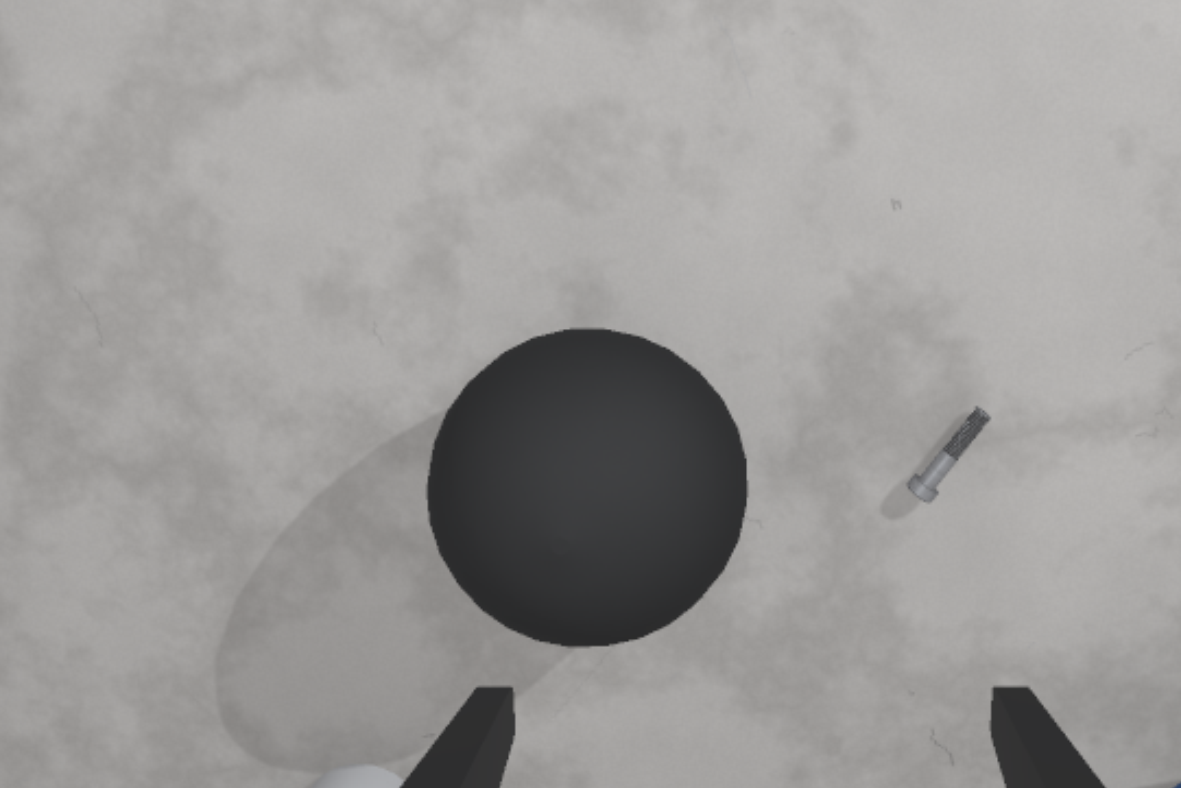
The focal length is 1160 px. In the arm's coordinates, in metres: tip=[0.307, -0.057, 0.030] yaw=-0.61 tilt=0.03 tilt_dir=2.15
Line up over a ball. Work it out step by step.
Ball: pixel (588, 487)
Going straight down, the gripper lands at: (767, 448)
Error right in the picture ≈ -0.027 m
Error up in the picture ≈ 0.011 m (as if seen from straight overhead; perspective puts the point's pixel below the landing spot)
Picture right, in the arm's axes = (cos(yaw), sin(yaw)) = (cos(-0.61), sin(-0.61)) = (0.820, -0.573)
Picture up, in the arm's axes = (-sin(yaw), cos(yaw)) = (0.573, 0.820)
Move = error right × picture right + error up × picture up = -0.027 × (0.820, -0.573) + 0.011 × (0.573, 0.820) = (-0.016, 0.024) m
New position = tip + move = (0.307, -0.057) + (-0.016, 0.024) = (0.291, -0.033) m
Distance to move = √((-0.016)² + 0.024²) = 0.029 m
Lined up before the move (within 0.02 m)? 0.029 ≥ 0.02, so no
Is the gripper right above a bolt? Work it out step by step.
Bolt: pixel (948, 457)
Going straight down, the gripper lands at: (767, 448)
Error right in the picture ≈ 0.037 m
Error up in the picture ≈ 0.000 m
Picture right, in the arm's axes = (cos(yaw), sin(yaw)) = (cos(-0.61), sin(-0.61)) = (0.820, -0.573)
Picture up, in the arm's axes = (-sin(yaw), cos(yaw)) = (0.573, 0.820)
Move = error right × picture right + error up × picture up = 0.037 × (0.820, -0.573) + 0.000 × (0.573, 0.820) = (0.030, -0.021) m
New position = tip + move = (0.307, -0.057) + (0.030, -0.021) = (0.337, -0.078) m
Distance to move = √(0.030² + (-0.021)²) = 0.037 m
Lined up (within 0.02 m)? 0.037 ≥ 0.02, so no
